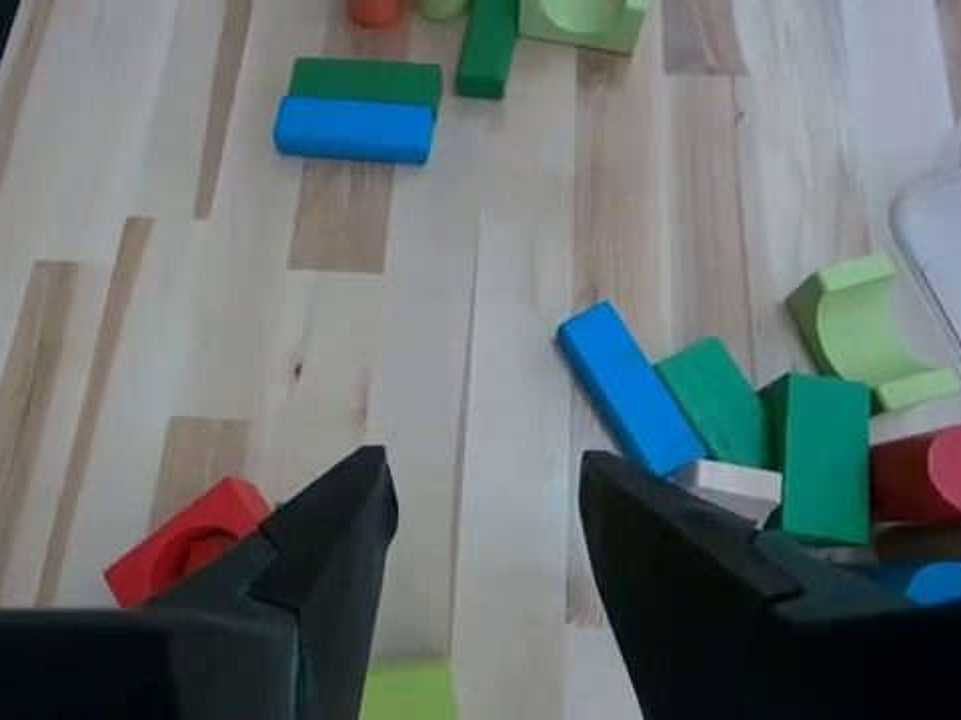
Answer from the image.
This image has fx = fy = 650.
Question: Moving the blue bar away from the photo's centre by pulling: which side is the puller on, left or right?
Answer: Right

Question: To pan the camera from the blue bar toward the red arch @ (185, 545), which way should it not turn, left or right?
Answer: Right

Question: If this photo were printed on clear film and viewed from the front, would the red cylinder @ (953, 475) be on the left or right of the red arch @ (185, 545)?
Answer: Right

Question: Swinging the camera left or right would put the pale green arch @ (855, 327) closer to the centre of view. Which is it?
Answer: Right

